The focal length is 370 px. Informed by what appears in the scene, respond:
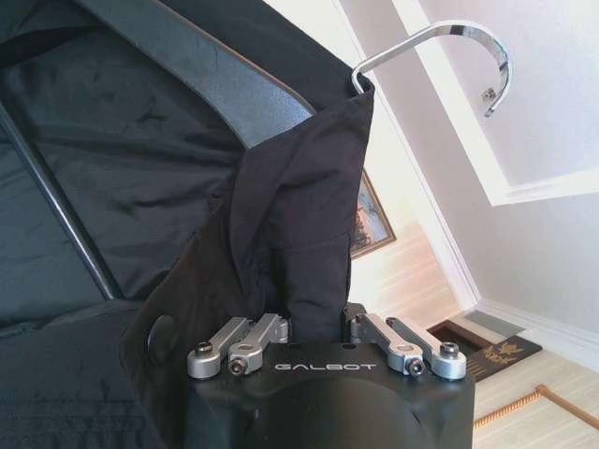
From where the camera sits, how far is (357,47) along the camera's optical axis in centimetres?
374.6

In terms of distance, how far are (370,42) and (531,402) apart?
3.176m

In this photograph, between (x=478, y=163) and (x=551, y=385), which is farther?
(x=478, y=163)

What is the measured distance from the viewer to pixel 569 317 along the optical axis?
2482 millimetres

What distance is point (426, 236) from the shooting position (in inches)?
146.96

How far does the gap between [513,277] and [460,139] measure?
1204 mm

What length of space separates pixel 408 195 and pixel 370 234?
0.566 m

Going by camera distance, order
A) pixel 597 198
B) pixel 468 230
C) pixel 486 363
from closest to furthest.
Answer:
pixel 597 198 → pixel 486 363 → pixel 468 230

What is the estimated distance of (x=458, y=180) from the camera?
3074 mm

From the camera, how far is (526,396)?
6.998ft

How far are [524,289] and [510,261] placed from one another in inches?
9.70

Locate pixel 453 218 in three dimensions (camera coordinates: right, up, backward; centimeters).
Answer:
(152.1, 8.2, -350.8)

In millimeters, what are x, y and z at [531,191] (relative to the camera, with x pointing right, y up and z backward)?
(1547, 234, -2381)

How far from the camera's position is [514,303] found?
122.94 inches

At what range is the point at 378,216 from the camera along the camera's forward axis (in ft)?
12.192

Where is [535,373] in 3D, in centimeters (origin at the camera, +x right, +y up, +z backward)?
(153.0, -93.5, -230.6)

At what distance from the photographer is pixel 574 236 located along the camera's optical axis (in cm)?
209.8

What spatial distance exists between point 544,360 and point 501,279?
88.4cm

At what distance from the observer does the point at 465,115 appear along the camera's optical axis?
107.60 inches

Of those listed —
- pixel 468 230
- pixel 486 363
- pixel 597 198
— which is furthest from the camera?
pixel 468 230

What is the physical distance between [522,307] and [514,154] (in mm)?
1350

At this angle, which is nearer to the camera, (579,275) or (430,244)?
(579,275)

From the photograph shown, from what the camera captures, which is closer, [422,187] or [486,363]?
[486,363]
